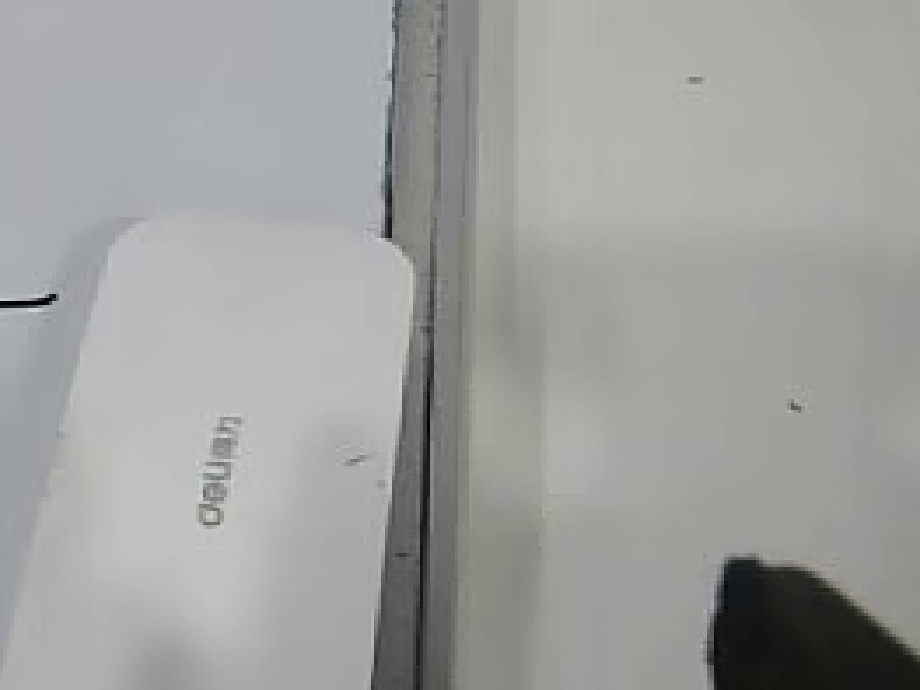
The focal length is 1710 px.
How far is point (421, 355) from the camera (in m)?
0.361
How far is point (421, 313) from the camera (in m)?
0.366
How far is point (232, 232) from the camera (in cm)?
34.7
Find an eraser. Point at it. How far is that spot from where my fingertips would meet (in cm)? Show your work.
Where the fingertips would meet: at (271, 681), depth ≈ 12.1 cm
Eraser: at (204, 551), depth ≈ 30.0 cm
Forward = object depth - fingertip depth = 30.0 - 12.1 = 17.9 cm
Right of the fingertips ≈ -1.3 cm
Down from the fingertips ≈ 1.5 cm
Total distance = √(forward² + right² + down²) = √(17.9² + (-1.3)² + 1.5²) = 18.0 cm
